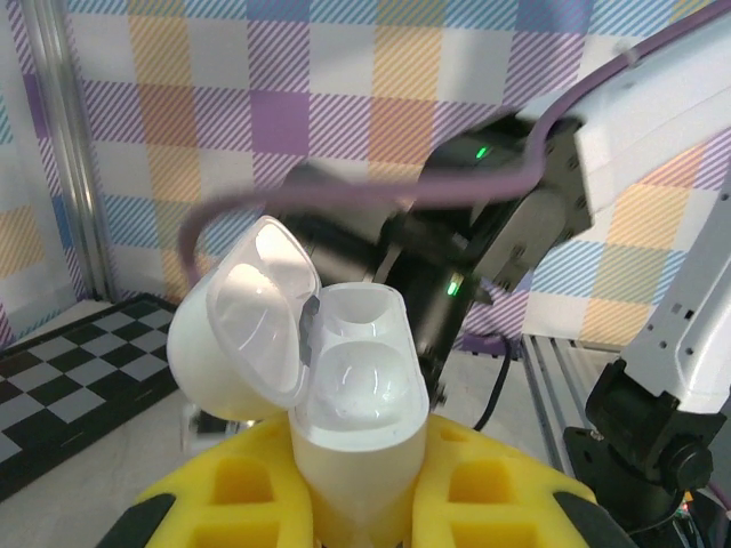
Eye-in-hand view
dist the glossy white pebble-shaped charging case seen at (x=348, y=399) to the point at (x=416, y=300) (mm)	167
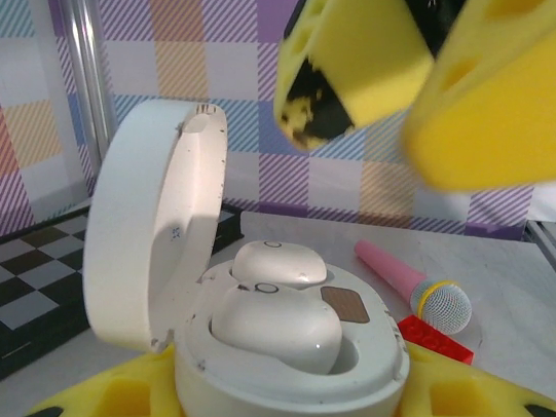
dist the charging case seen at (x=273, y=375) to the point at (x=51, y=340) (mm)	379
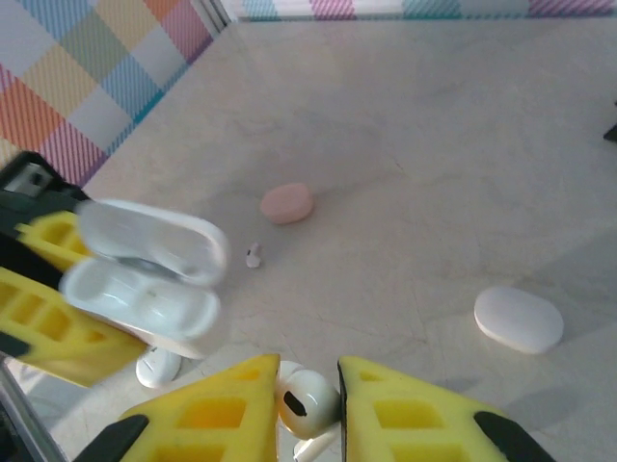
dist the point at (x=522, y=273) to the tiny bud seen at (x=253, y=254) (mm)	264
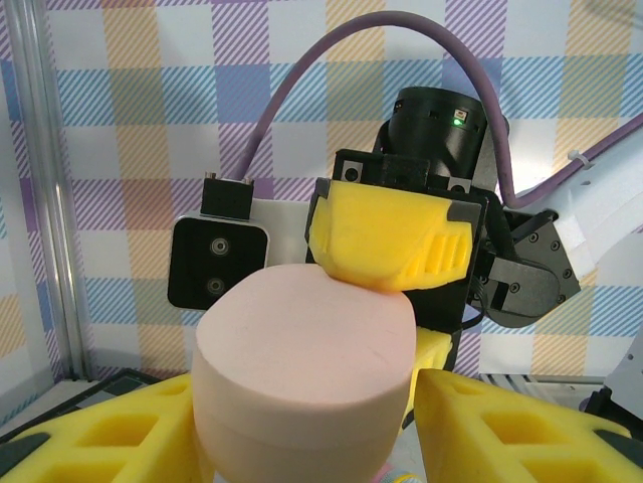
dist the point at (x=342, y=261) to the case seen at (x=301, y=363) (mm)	33
